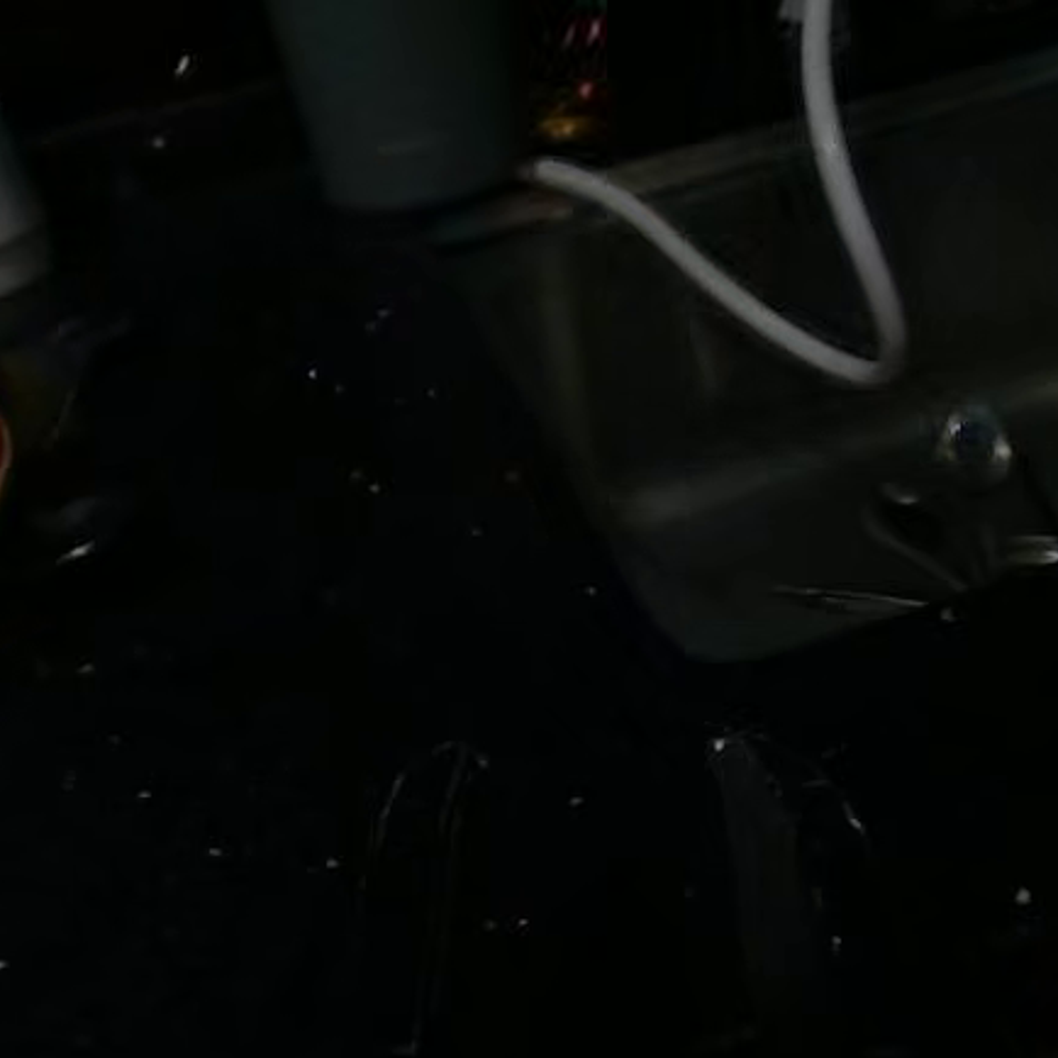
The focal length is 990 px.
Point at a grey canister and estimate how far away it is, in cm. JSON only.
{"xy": [401, 84], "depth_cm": 46.0}
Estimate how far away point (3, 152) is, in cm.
48.6
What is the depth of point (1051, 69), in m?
0.57
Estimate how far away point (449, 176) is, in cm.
49.0
